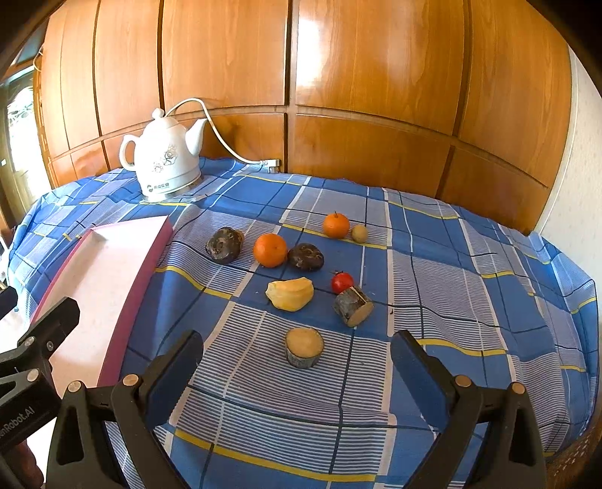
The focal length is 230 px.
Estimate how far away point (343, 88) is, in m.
0.383
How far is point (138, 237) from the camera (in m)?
0.321
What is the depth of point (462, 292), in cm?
26.8
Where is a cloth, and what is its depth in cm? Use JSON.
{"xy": [492, 301], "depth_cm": 25.1}
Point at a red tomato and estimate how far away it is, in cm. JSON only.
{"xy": [341, 281], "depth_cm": 25.7}
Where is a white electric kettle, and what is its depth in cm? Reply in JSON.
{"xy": [166, 151], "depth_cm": 36.9}
